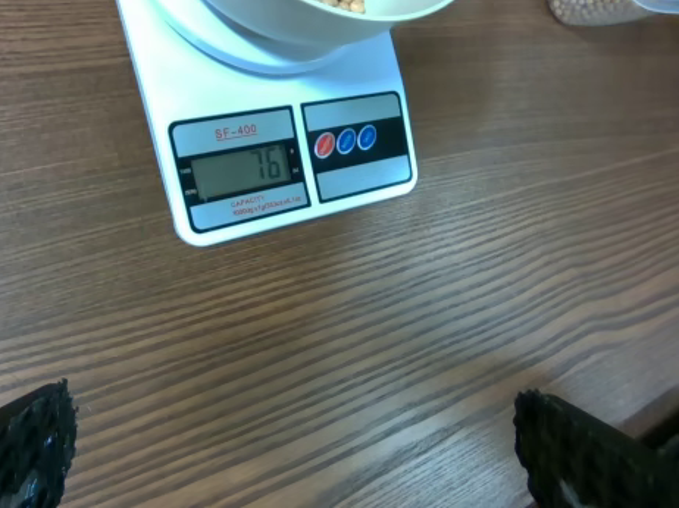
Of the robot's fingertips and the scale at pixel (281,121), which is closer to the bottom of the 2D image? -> the robot's fingertips
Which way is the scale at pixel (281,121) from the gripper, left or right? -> left
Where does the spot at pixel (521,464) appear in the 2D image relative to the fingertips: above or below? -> below
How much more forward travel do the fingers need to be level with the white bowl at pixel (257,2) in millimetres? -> around 136 mm
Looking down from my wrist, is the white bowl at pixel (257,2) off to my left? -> yes
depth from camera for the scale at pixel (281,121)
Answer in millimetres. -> around 253 mm
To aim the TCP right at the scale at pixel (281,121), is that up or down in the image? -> up
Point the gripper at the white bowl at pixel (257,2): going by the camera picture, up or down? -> up
